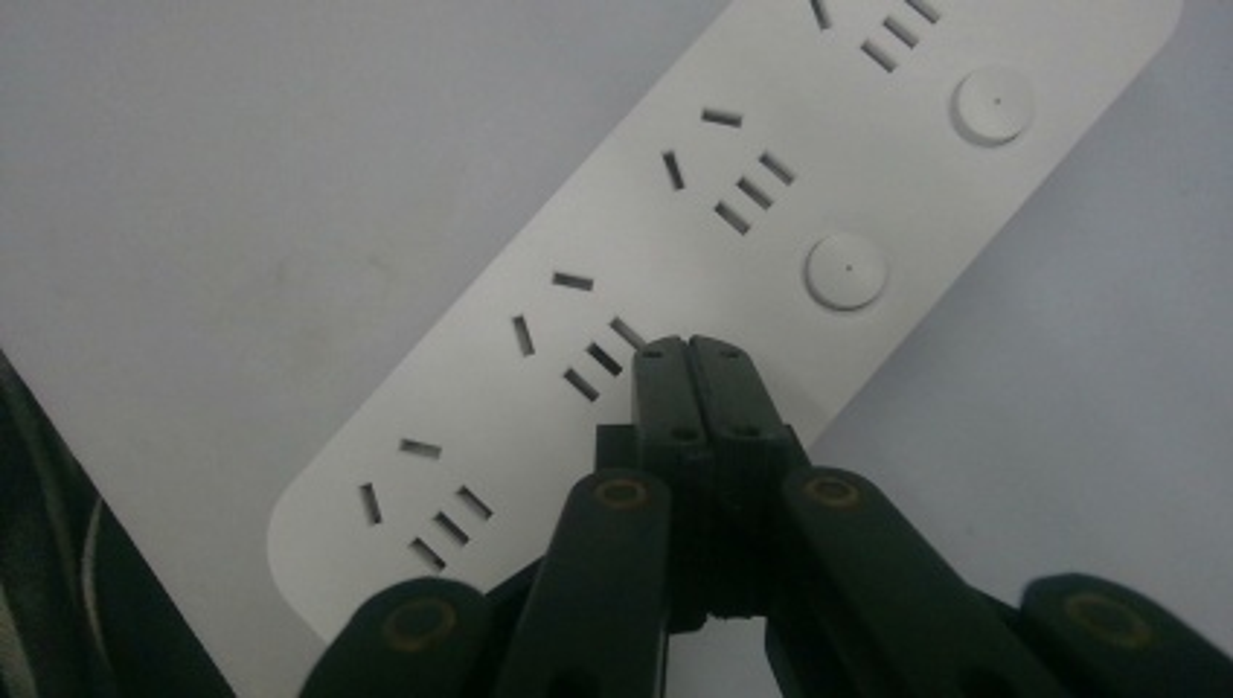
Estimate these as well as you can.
Where in the image do you see a round white button, and how far from the camera (in cm)? Not visible? Then just say "missing".
<847, 271>, 11.6 cm

distance camera the strip located at <684, 274>
I need it in cm. Not visible? Then just say "missing".
11.8 cm

